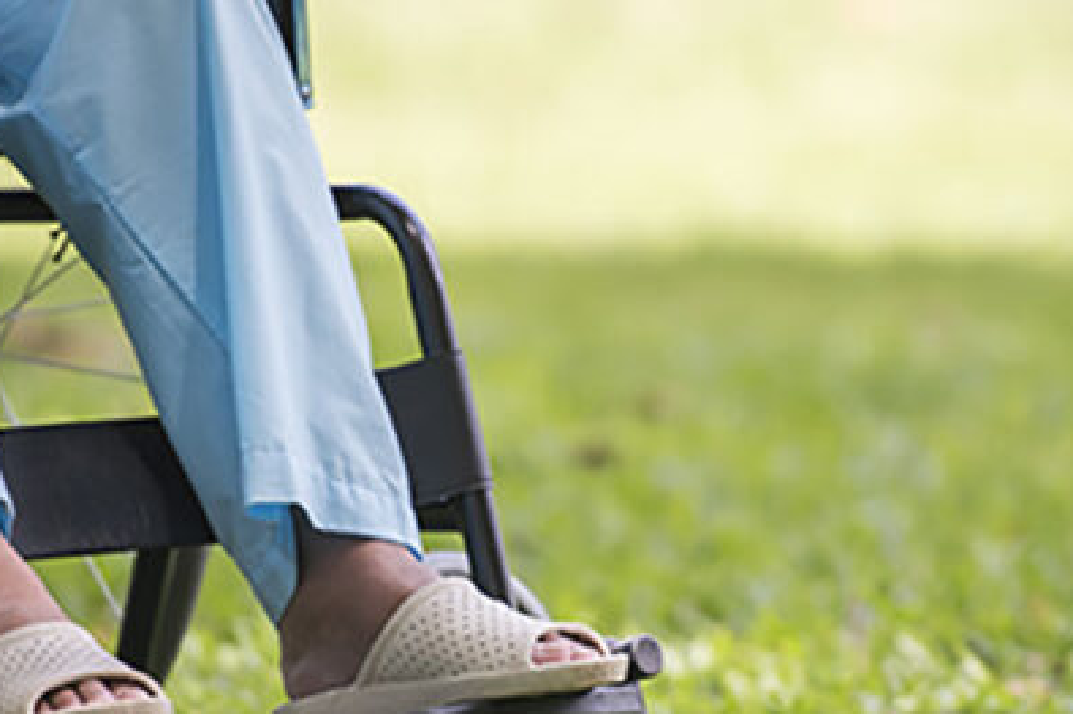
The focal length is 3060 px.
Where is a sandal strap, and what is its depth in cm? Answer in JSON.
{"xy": [457, 636], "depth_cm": 187.6}
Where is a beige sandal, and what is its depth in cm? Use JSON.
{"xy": [449, 663], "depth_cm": 187.1}
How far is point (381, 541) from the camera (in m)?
1.945
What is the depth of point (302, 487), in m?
1.909
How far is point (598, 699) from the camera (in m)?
1.894
